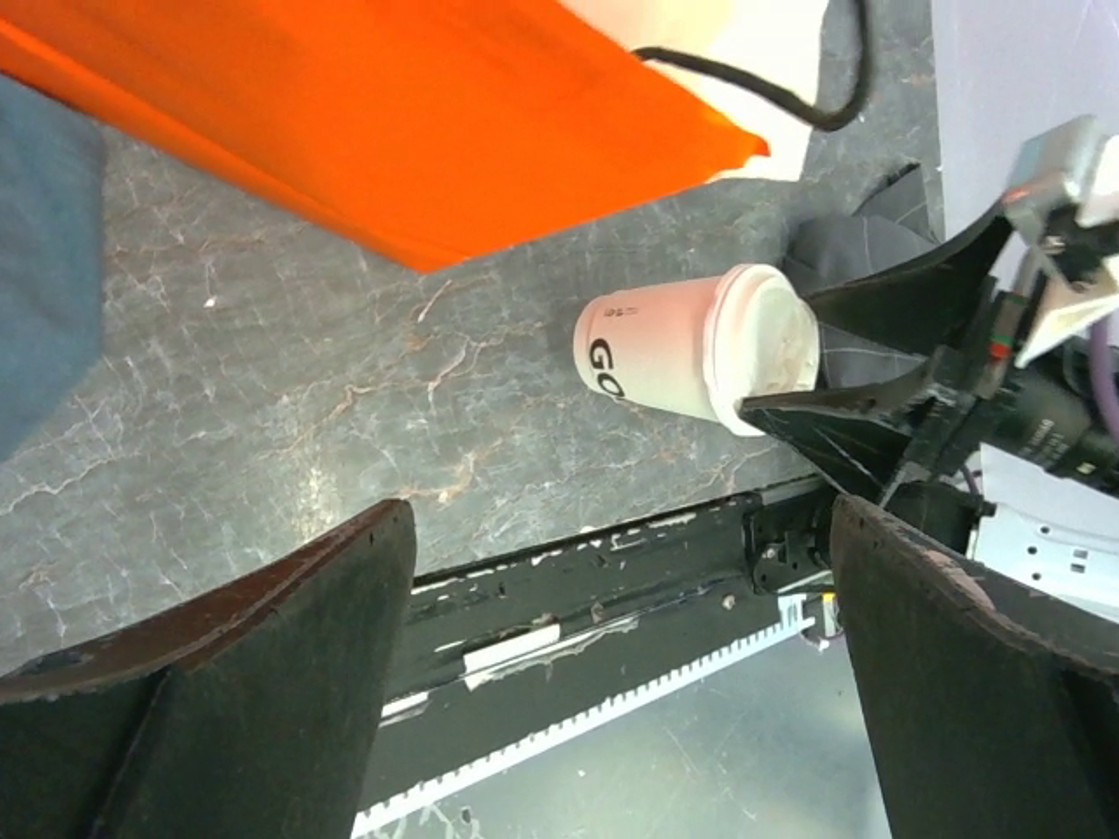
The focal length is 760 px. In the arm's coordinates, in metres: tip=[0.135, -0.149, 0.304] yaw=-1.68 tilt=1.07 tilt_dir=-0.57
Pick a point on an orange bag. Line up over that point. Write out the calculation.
Orange bag: at (455, 126)
Spot straight below the gripper: (252, 469)
Error right in the image ≈ 0.019 m
Error up in the image ≈ 0.118 m
Image right, in the arm's axes = (cos(yaw), sin(yaw)) = (cos(-1.68), sin(-1.68)) = (-0.109, -0.994)
Image up, in the arm's axes = (-sin(yaw), cos(yaw)) = (0.994, -0.109)
Move = error right × image right + error up × image up = 0.019 × (-0.109, -0.994) + 0.118 × (0.994, -0.109) = (0.115, -0.032) m
Goal = tip + move = (0.135, -0.149) + (0.115, -0.032) = (0.250, -0.181) m
Distance to move = √(0.115² + (-0.032)²) = 0.119 m
Lined up already (within 0.02 m)? 0.119 ≥ 0.02, so no
